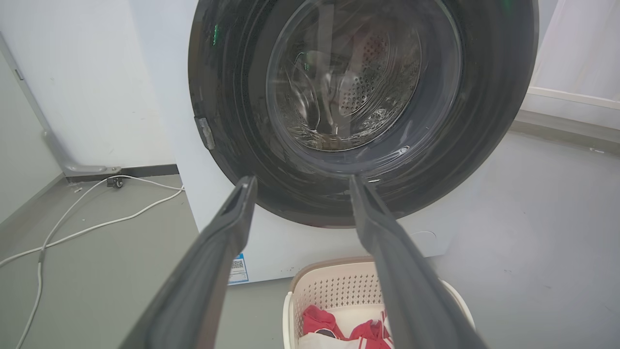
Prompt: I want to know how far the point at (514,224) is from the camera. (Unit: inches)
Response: approx. 31.5 in

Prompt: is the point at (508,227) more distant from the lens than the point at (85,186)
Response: no

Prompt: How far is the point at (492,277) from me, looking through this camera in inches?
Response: approx. 25.1 in

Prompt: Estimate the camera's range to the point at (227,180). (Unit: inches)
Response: approx. 16.7 in

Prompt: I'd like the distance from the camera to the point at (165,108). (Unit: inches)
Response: approx. 13.6 in

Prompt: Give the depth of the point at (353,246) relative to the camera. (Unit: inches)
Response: approx. 22.8 in

